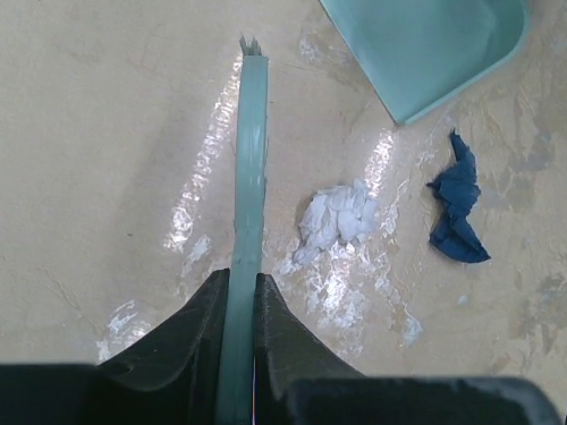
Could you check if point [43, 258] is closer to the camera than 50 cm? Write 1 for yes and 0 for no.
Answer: 1
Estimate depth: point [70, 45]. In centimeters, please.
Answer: ~31.5 cm
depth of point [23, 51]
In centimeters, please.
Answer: ~31.0 cm
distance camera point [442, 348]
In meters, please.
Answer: ~0.339 m
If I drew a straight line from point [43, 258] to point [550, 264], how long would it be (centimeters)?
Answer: ~38.5 cm
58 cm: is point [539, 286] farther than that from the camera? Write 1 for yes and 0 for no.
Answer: 0
